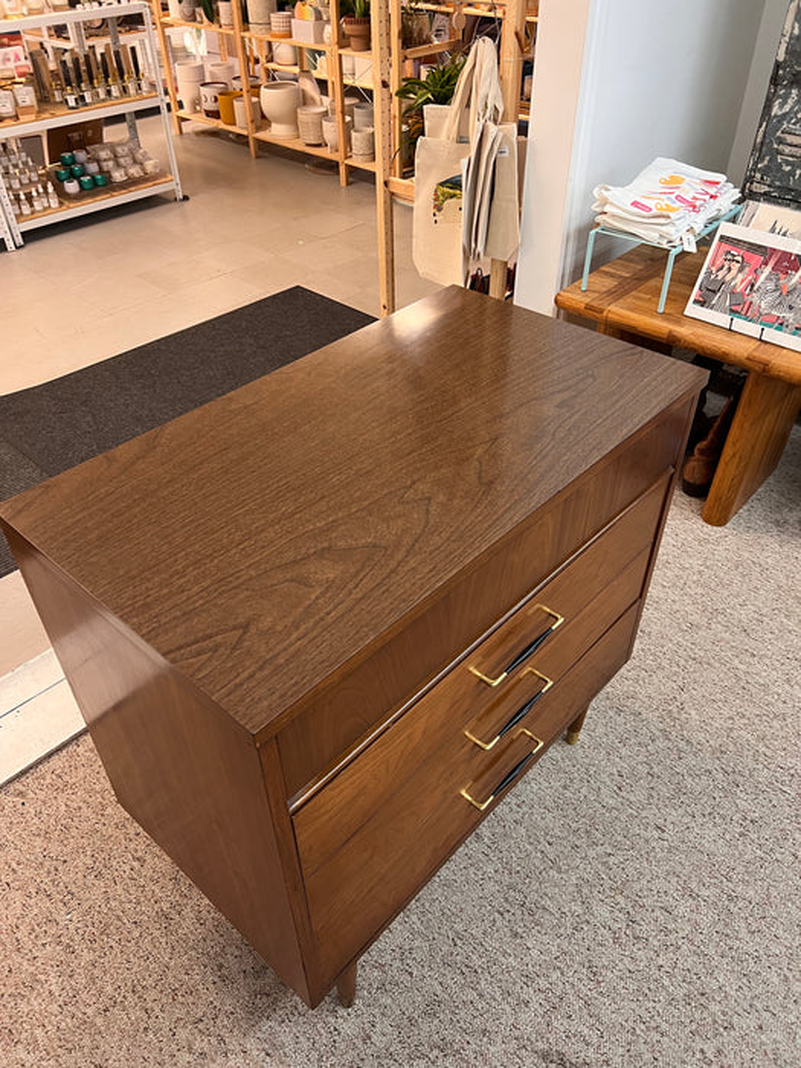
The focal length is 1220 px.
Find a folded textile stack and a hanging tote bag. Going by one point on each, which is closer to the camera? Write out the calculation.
Folded textile stack: at (665, 202), depth ~ 290.2 cm
Hanging tote bag: at (443, 193), depth ~ 325.4 cm
Compare the depths: 290.2 < 325.4
Answer: folded textile stack
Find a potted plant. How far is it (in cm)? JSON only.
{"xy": [426, 96], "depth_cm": 354.4}
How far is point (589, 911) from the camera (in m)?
2.321
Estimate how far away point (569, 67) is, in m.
2.834
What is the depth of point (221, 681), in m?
1.701
